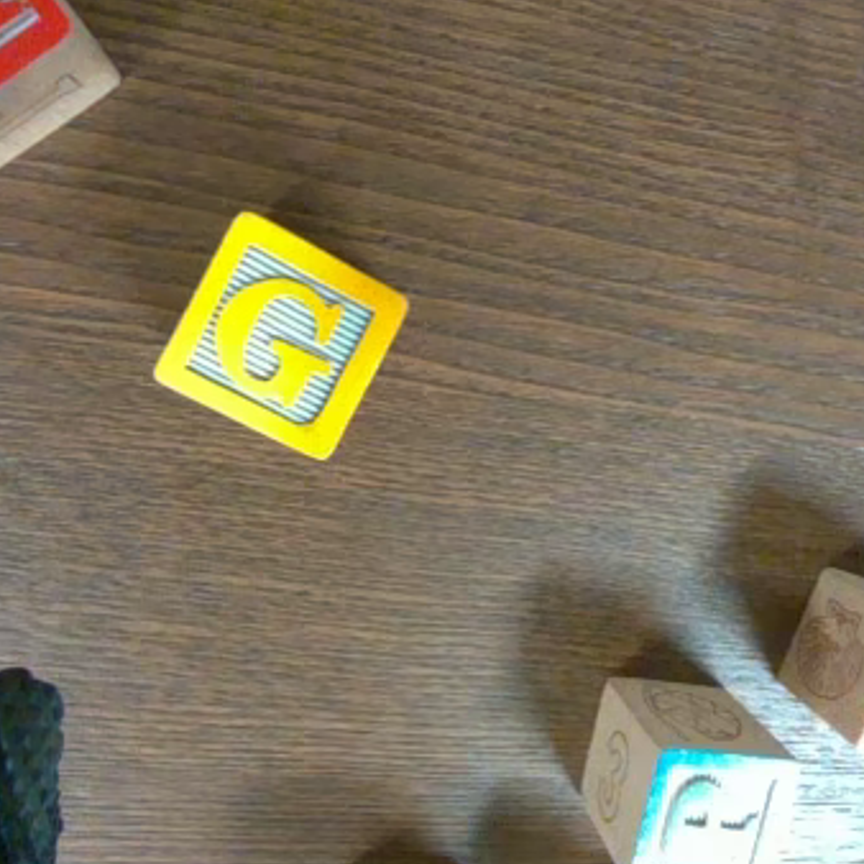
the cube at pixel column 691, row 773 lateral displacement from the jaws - Right: 4 cm
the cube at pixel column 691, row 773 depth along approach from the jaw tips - 4 cm
